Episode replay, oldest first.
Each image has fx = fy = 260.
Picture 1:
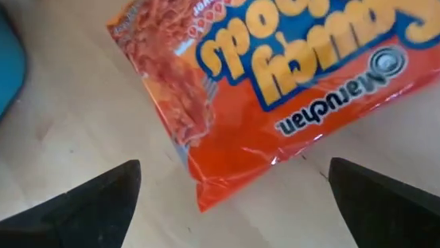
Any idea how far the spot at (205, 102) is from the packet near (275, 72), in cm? 3 centimetres
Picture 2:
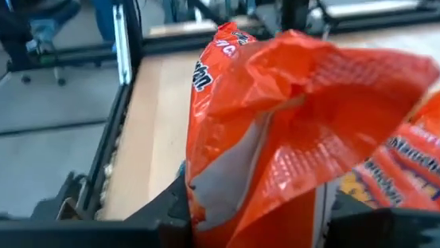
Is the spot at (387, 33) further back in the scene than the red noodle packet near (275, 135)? Yes
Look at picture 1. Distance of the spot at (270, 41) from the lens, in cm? 11 centimetres
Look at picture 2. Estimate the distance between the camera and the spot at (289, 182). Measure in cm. 5 centimetres
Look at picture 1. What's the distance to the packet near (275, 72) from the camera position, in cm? 11 centimetres
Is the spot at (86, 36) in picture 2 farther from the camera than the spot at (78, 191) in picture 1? Yes
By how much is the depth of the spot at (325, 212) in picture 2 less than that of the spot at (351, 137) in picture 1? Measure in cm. 6 centimetres
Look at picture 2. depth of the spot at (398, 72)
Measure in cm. 5 centimetres
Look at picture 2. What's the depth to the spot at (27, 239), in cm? 3 centimetres
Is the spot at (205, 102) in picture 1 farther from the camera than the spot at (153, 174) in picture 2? No
